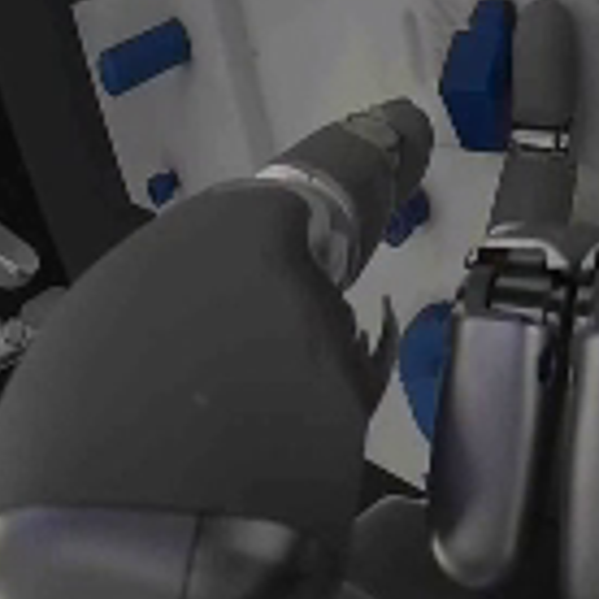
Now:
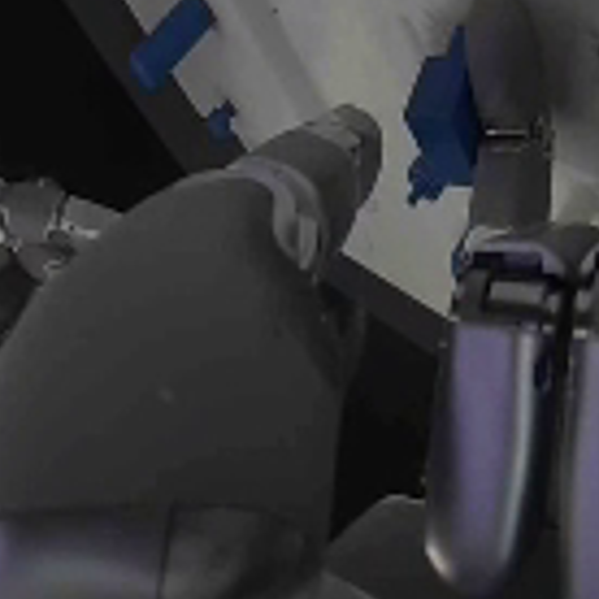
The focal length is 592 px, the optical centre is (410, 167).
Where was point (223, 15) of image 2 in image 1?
[201, 42]
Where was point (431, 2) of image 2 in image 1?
out of view
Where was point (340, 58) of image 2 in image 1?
[315, 99]
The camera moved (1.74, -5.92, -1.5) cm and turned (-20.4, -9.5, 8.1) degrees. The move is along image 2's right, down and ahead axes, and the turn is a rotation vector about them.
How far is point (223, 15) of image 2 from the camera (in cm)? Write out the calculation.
Match in image 1: (201, 42)
Lens distortion: too large to triangulate
Depth ≈ 23.0 cm
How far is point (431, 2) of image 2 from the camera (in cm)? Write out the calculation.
Match in image 1: out of view, so can't triangulate
Depth ≈ 14.3 cm
